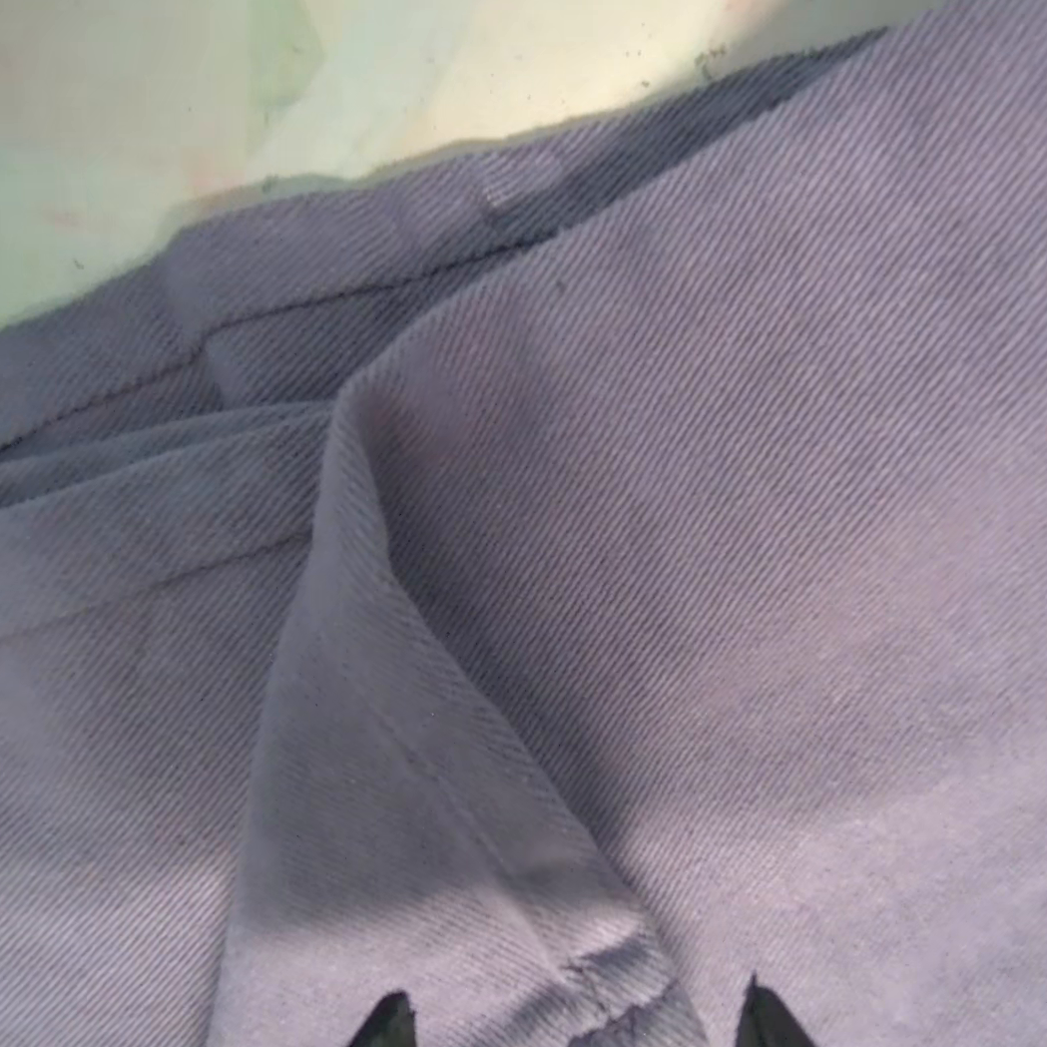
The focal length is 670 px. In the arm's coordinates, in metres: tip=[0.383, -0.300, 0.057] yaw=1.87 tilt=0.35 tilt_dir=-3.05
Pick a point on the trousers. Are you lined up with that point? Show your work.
Trousers: pixel (885, 498)
Where the gripper would land: (570, 889)
Error right in the image ≈ 0.050 m
Error up in the image ≈ 0.064 m
Image right, in the arm's axes = (cos(yaw), sin(yaw)) = (cos(1.87), sin(1.87)) = (-0.295, 0.956)
Image up, in the arm's axes = (-sin(yaw), cos(yaw)) = (-0.956, -0.295)
Move = error right * image right + error up * image up = 0.050 * (-0.295, 0.956) + 0.064 * (-0.956, -0.295) = (-0.076, 0.029) m
Goal = tip + move = (0.383, -0.300) + (-0.076, 0.029) = (0.307, -0.271) m
Length of the move = sqrt((-0.076)^2 + 0.029^2) = 0.081 m
Lined up (within 0.02 m)? 0.081 >= 0.02, so no
